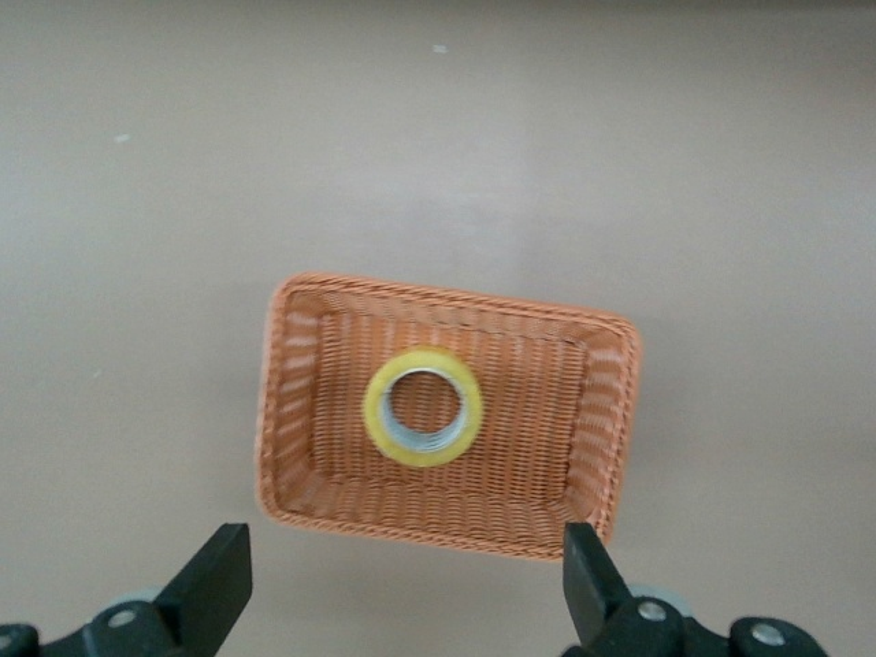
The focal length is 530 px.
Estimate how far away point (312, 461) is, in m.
0.578
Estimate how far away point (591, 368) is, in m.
0.547
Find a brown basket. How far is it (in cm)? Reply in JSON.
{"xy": [555, 368], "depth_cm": 55.8}
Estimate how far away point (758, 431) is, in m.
0.562
